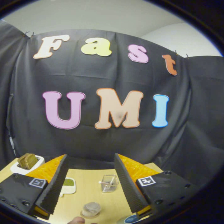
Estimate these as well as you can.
Estimate depth: the spot at pixel (83,50). Answer in inches. Tell me briefly.
Somewhere near 24.4 inches.
please estimate depth for the spot at pixel (92,141)
Answer in inches. Tell me briefly.
Depth: 27.1 inches.
hey which is further back, the spot at pixel (137,94) or the spot at pixel (163,154)
Tell me briefly.
the spot at pixel (163,154)
Can you tell how far the spot at pixel (93,45) is from the camera? Answer in inches. Tell me briefly.
Maybe 25.1 inches.
